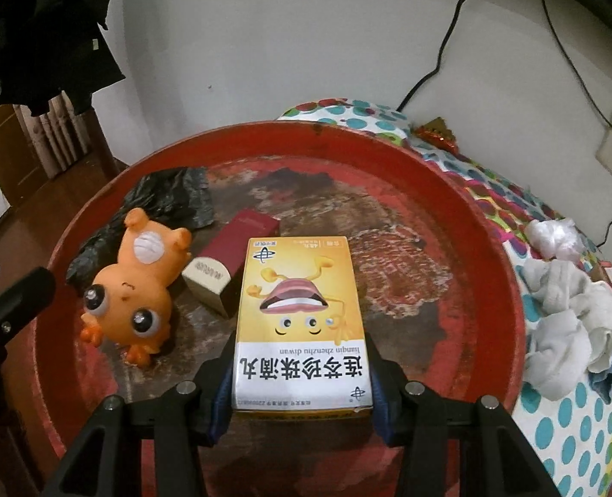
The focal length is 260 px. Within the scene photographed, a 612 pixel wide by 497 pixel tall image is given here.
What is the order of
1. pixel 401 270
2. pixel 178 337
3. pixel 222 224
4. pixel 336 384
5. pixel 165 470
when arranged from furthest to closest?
1. pixel 222 224
2. pixel 401 270
3. pixel 178 337
4. pixel 336 384
5. pixel 165 470

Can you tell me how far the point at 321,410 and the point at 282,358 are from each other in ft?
0.080

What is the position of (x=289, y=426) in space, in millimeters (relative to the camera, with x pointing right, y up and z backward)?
(-8, -88, -109)

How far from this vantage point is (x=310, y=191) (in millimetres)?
230

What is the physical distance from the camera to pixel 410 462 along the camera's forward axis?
4.3 centimetres

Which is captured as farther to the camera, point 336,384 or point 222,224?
point 222,224

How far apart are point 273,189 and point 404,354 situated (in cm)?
17.2

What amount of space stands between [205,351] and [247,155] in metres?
0.202

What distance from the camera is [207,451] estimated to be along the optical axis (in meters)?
0.096

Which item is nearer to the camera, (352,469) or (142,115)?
(352,469)

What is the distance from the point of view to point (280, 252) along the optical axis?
0.127 meters

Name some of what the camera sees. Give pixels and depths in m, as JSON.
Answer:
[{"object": "red tray", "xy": [475, 211], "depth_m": 0.167}, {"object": "yellow box", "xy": [299, 313], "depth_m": 0.104}, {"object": "orange toy", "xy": [132, 300], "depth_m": 0.109}]

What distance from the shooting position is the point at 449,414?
0.062m

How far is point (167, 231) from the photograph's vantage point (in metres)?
0.138

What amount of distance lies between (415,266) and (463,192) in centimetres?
7.5

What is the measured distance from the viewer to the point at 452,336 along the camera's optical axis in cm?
14.2

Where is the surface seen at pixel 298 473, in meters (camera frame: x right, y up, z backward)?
(-0.003, -0.108, -0.092)

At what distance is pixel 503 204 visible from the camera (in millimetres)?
243
